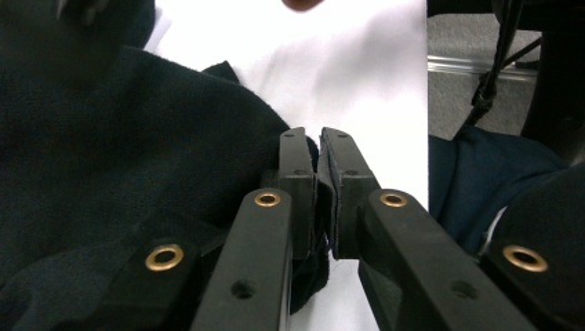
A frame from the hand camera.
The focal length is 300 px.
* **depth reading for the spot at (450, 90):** 1084 millimetres
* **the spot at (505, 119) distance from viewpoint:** 964 millimetres
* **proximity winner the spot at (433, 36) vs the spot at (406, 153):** the spot at (406, 153)
